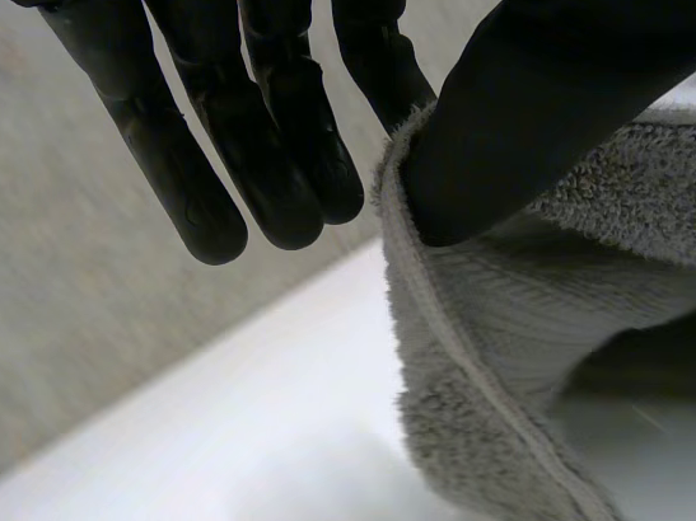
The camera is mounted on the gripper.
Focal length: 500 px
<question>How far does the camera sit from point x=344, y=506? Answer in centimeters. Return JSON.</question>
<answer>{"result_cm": 27.1}</answer>
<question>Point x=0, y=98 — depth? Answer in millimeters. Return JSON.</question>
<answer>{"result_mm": 551}</answer>
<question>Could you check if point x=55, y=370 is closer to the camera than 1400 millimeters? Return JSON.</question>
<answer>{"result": true}</answer>
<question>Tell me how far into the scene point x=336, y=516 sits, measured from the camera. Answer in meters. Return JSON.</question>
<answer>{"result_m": 0.267}</answer>
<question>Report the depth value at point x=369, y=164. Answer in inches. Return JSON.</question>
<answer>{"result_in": 28.7}</answer>
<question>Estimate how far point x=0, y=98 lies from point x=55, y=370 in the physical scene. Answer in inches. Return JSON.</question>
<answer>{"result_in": 12.6}</answer>
